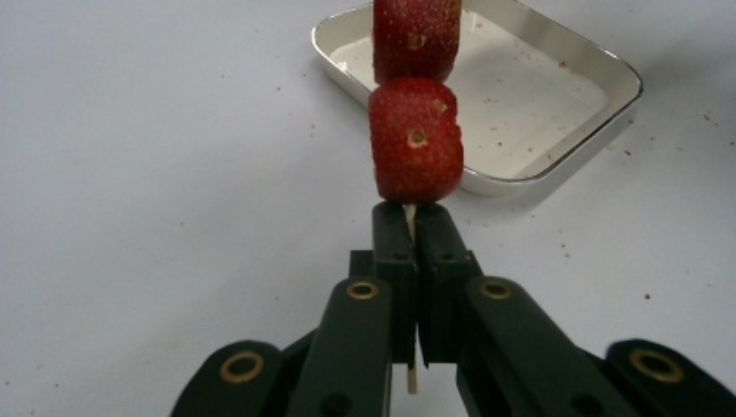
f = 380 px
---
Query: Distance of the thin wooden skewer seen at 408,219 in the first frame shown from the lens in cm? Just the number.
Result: 9.1
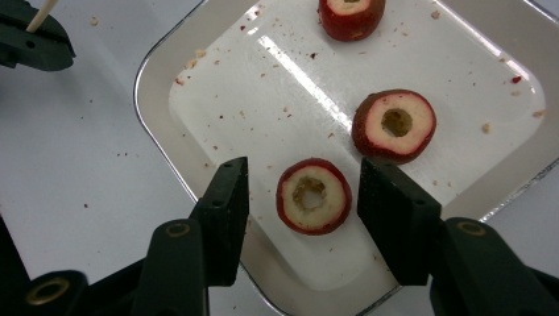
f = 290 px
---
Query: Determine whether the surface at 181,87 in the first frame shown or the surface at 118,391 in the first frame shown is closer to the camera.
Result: surface at 118,391 in the first frame shown
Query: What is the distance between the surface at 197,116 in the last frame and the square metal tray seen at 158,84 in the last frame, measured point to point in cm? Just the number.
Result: 2.6
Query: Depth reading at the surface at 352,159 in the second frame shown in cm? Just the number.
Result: 12.7
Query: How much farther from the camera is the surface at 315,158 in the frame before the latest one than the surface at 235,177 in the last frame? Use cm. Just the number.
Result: 9.0
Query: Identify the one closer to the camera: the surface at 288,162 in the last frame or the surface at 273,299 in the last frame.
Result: surface at 273,299 in the last frame
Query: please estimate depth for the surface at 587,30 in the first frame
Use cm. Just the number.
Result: 28.3
